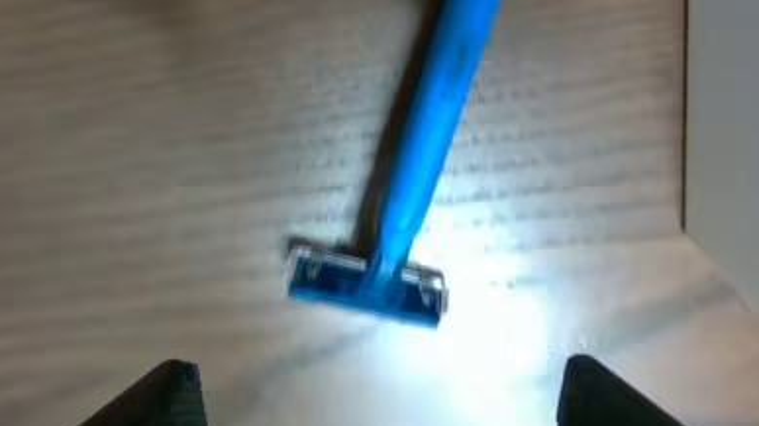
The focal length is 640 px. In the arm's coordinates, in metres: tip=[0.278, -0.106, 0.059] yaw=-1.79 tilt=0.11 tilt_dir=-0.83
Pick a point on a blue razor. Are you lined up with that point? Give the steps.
Blue razor: pixel (379, 283)
Going straight down, the gripper lands at: (343, 199)
Gap right in the picture: about 0.008 m
Gap up in the picture: about -0.017 m
Picture right, in the arm's axes = (cos(yaw), sin(yaw)) = (cos(-1.79), sin(-1.79)) = (-0.217, -0.976)
Picture up, in the arm's axes = (-sin(yaw), cos(yaw)) = (0.976, -0.217)
Move = gap right * picture right + gap up * picture up = 0.008 * (-0.217, -0.976) + (-0.017) * (0.976, -0.217) = (-0.018, -0.004) m
Goal = tip + move = (0.278, -0.106) + (-0.018, -0.004) = (0.260, -0.110) m
Length of the move = sqrt((-0.018)^2 + (-0.004)^2) = 0.018 m
Lined up (within 0.02 m)? 0.018 < 0.02, so yes
